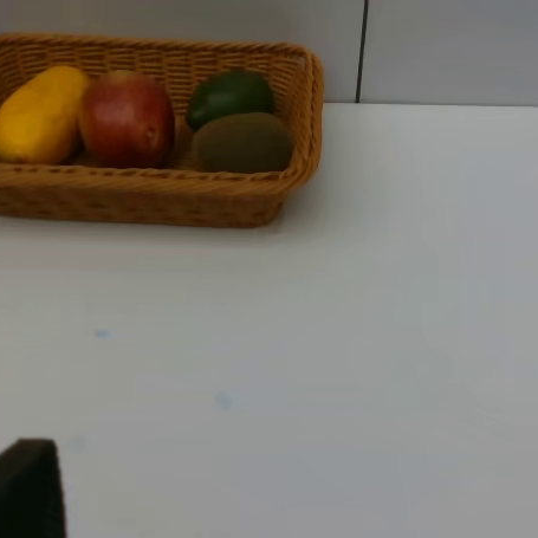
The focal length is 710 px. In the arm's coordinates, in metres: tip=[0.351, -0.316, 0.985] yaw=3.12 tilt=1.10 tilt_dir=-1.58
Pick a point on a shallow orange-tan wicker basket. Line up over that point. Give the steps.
Shallow orange-tan wicker basket: at (123, 195)
Where the gripper would land: below the image
Gap right in the image ≈ -0.124 m
Gap up in the image ≈ 0.331 m
Image right, in the arm's axes = (cos(yaw), sin(yaw)) = (cos(3.12), sin(3.12)) = (-1.000, 0.022)
Image up, in the arm's axes = (-sin(yaw), cos(yaw)) = (-0.022, -1.000)
Move = gap right × image right + gap up × image up = -0.124 × (-1.000, 0.022) + 0.331 × (-0.022, -1.000) = (0.117, -0.334) m
Goal = tip + move = (0.351, -0.316) + (0.117, -0.334) = (0.468, -0.650) m
Distance to move = √(0.117² + (-0.334)²) = 0.354 m
Lined up to begin with (within 0.02 m)? 0.354 ≥ 0.02, so no
